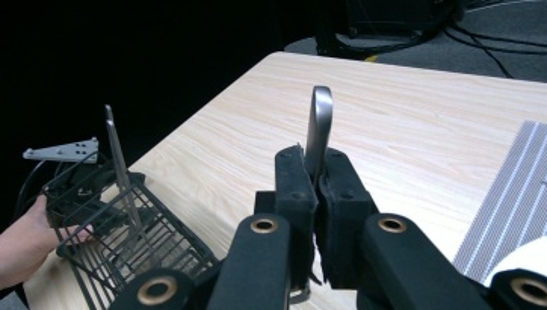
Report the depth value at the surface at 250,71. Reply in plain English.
In camera coordinates, the surface at 250,71 has a depth of 70.0 cm.
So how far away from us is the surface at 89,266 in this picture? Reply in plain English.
The z-distance from the camera to the surface at 89,266 is 43.0 cm.
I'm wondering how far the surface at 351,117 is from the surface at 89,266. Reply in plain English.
The distance from the surface at 89,266 to the surface at 351,117 is 40.8 cm.
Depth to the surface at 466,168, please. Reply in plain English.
The range from the camera to the surface at 466,168 is 34.9 cm.
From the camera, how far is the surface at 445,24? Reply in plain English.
The surface at 445,24 has a depth from the camera of 164.5 cm.
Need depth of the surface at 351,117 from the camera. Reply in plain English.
The surface at 351,117 appears at a camera distance of 47.8 cm.
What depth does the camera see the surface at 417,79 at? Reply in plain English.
Measured from the camera, the surface at 417,79 is 48.7 cm away.
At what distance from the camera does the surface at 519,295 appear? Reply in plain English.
From the lens, the surface at 519,295 is about 5.3 cm away.
